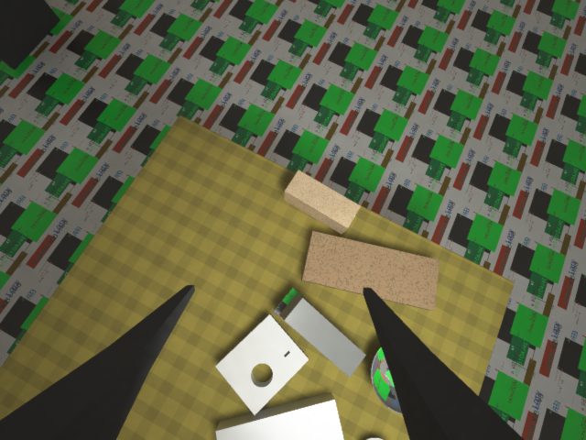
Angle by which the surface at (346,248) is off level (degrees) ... 0
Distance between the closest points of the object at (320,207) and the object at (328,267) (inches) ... 0.5
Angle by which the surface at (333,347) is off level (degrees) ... 17
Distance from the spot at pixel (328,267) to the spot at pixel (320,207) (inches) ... 4.0
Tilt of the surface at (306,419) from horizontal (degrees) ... 0
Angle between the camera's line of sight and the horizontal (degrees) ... 76
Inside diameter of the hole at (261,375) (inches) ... 1.3
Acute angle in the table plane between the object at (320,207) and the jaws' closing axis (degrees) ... 31
